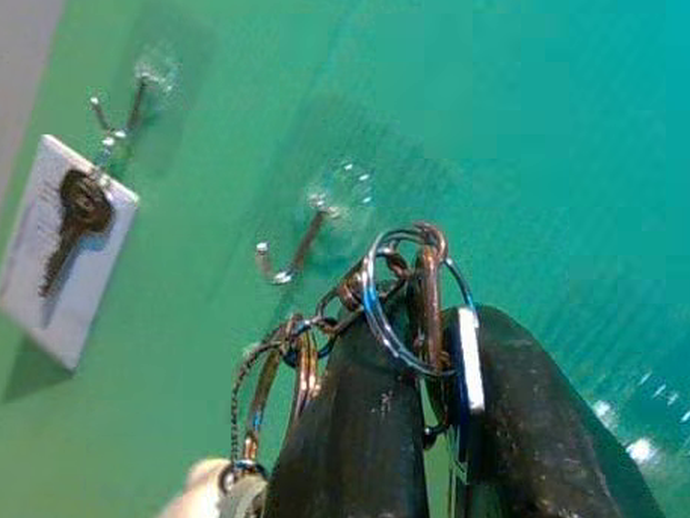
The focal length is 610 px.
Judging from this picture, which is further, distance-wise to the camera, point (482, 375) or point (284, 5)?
point (284, 5)

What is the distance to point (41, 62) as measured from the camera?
28.2 cm

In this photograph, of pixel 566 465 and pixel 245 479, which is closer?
pixel 566 465

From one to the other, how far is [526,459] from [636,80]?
3.80 inches

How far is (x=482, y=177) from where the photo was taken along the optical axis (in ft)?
0.49

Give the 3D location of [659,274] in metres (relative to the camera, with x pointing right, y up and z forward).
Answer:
(0.064, -0.003, 0.122)

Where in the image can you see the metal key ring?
(399,302)

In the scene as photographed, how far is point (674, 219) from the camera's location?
0.12m

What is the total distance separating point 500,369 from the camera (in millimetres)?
75

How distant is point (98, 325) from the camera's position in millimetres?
252

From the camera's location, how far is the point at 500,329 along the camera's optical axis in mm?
83

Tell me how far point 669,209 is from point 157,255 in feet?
0.57

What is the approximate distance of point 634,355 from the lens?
0.405ft

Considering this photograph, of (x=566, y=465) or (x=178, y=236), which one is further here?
(x=178, y=236)

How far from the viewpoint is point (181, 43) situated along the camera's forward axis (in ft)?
0.74

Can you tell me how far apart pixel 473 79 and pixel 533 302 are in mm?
58

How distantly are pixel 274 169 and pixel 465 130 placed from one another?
0.221ft

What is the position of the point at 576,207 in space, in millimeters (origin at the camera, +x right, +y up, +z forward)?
(51, 11, 133)
